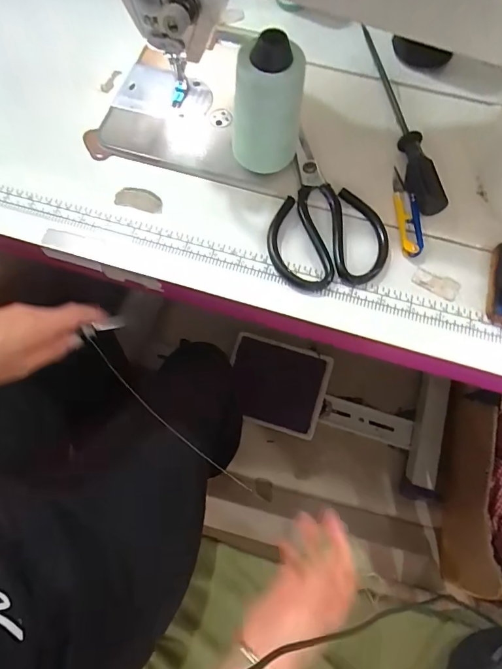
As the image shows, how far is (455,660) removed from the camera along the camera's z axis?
1.603 ft

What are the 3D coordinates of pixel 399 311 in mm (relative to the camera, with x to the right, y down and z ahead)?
(126, -20, 357)

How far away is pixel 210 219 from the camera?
0.385 meters

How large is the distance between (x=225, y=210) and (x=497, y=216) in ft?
0.826

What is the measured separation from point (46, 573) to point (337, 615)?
0.260 metres

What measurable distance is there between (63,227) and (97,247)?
3.9 cm

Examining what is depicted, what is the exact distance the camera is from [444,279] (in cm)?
36.3

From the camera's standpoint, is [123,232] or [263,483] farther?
[263,483]

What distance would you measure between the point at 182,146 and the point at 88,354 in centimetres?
25.3

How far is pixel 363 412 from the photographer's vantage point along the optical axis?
1026 mm

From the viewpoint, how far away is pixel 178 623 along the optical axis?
51.2cm

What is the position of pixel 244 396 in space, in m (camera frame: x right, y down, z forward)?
(-0.016, 0.150, 1.006)

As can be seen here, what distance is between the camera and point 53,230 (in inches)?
15.02

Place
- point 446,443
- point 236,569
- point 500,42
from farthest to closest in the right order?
point 446,443, point 236,569, point 500,42

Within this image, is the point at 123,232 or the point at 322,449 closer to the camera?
the point at 123,232

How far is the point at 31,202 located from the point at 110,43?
0.622ft

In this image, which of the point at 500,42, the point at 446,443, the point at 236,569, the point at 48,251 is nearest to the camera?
the point at 500,42

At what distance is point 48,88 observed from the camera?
640 mm

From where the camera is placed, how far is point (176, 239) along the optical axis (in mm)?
378

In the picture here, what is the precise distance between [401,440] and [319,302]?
30.10 inches

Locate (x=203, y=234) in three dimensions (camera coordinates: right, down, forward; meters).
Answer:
(-0.043, -0.090, 0.378)

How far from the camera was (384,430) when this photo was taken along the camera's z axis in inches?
39.81

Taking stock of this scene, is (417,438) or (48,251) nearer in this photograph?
(48,251)
